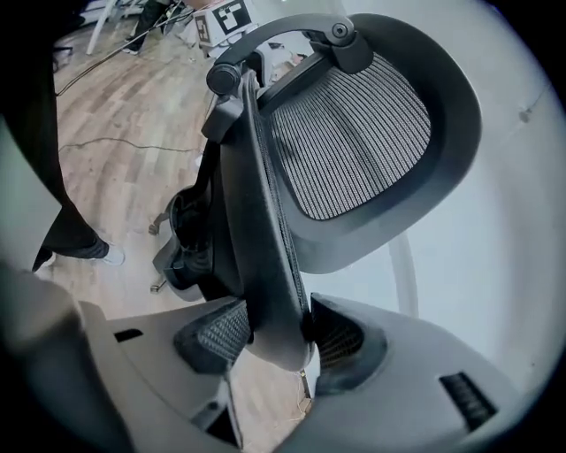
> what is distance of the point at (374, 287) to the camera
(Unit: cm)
about 99.1 centimetres
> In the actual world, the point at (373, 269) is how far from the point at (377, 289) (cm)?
about 19.7 centimetres
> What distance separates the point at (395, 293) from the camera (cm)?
about 91.3 centimetres
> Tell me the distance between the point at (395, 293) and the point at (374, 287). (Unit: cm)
about 22.3 centimetres
